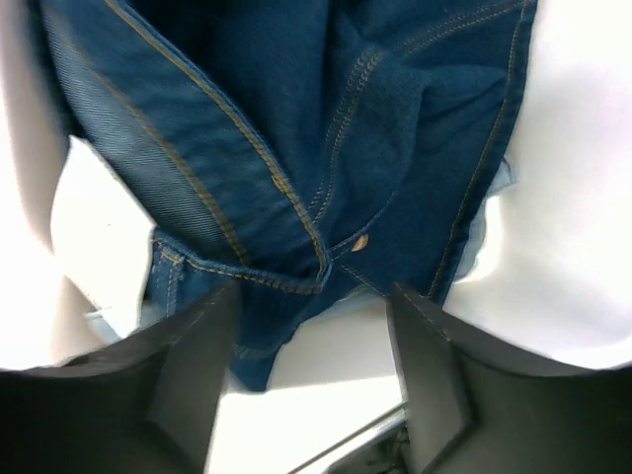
Need depth of the point at (x=399, y=147) from the camera. [inches] Return JSON. -> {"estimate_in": 8.6}
Need depth of the point at (x=631, y=299) from the camera. [inches] Return JSON. -> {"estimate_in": 8.6}
Is the gap between the camera and the point at (x=36, y=204) smaller than 12 inches? Return JSON. -> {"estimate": true}
Tell me the distance from the camera to the point at (x=41, y=118). [inches] Return JSON. -> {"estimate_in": 8.3}
The point at (x=79, y=254) — depth? [inches] Return JSON. -> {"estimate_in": 7.8}
From the camera's point of view, which is nearer: the point at (x=466, y=448) or the point at (x=440, y=225)? Return JSON. -> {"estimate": "point at (x=466, y=448)"}
